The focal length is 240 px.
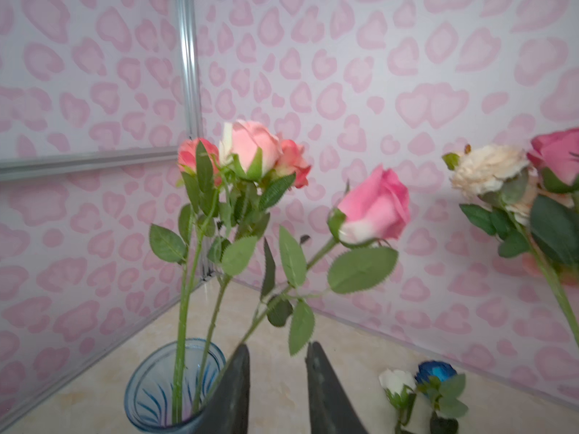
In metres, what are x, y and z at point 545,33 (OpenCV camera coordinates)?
(0.399, -0.270, 0.403)

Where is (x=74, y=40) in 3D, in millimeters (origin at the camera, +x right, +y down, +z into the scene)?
(-419, -322, 451)

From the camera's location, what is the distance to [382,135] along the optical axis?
1.753ft

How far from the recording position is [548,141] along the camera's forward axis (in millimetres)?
259

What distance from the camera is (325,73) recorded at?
55.2 cm

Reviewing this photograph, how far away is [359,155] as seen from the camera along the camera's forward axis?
1.852ft

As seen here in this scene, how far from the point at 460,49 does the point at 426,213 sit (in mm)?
288

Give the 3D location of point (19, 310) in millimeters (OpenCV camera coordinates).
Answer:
(-521, 169, 437)

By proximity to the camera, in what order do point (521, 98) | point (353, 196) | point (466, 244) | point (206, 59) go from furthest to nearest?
point (206, 59)
point (466, 244)
point (521, 98)
point (353, 196)

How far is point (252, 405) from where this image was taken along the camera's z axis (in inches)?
17.24

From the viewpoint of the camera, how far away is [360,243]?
0.18 meters

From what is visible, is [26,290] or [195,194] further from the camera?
[26,290]

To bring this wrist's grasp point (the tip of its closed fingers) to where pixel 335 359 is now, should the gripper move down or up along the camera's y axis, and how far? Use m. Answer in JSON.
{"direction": "down", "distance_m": 0.246}

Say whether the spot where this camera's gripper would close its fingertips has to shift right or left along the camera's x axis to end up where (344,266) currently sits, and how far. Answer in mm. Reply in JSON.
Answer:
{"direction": "right", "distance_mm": 47}

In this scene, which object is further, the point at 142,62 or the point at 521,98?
the point at 142,62

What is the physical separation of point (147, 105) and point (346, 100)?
0.49 m

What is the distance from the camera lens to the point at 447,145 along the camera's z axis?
49.1cm

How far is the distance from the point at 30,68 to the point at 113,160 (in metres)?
0.18

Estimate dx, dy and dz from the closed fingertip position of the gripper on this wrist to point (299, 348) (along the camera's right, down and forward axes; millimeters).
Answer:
(14, 54, 114)

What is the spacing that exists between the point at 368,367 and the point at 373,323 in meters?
0.14

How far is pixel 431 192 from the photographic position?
0.52 m

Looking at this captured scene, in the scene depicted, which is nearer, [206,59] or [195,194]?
[195,194]

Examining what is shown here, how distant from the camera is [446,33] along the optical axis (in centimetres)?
45.2

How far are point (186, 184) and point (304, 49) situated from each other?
456mm

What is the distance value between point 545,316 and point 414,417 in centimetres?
31.2

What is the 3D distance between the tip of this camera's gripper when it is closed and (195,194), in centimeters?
22.4

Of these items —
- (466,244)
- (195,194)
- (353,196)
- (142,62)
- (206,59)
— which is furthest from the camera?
(206,59)
